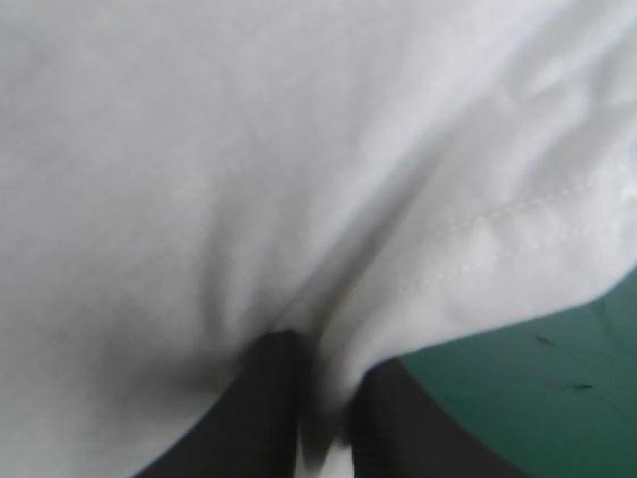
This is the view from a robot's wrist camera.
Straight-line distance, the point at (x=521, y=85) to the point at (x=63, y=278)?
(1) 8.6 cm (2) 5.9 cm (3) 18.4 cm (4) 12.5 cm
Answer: 1
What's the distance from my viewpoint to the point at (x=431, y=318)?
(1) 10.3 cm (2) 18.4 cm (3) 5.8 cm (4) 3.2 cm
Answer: 1
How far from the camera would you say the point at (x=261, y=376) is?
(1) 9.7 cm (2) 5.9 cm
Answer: 1
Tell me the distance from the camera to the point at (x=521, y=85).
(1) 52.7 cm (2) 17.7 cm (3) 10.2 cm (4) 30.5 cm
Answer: 3
